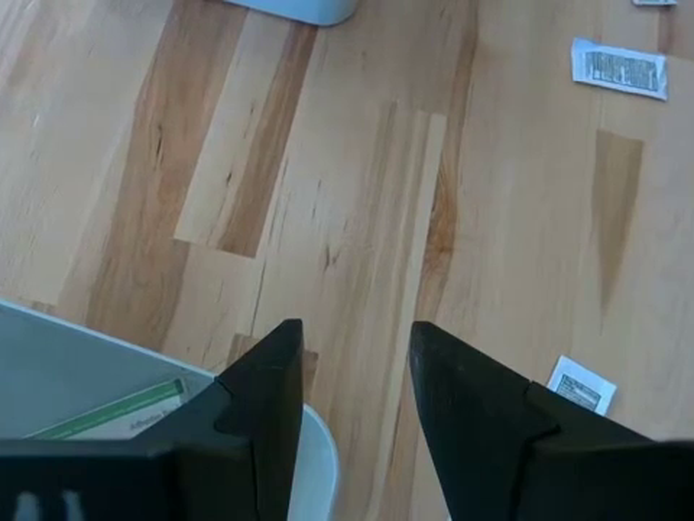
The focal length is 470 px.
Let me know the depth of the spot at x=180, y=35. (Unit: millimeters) Approximately 272 mm.
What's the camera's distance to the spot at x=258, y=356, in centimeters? Its depth is about 8.2 cm.
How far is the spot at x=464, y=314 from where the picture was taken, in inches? Estimated at 10.0 in.
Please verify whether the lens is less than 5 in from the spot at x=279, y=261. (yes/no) No
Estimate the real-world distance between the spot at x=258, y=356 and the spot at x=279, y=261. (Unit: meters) 0.166 m or so.
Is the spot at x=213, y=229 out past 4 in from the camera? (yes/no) Yes
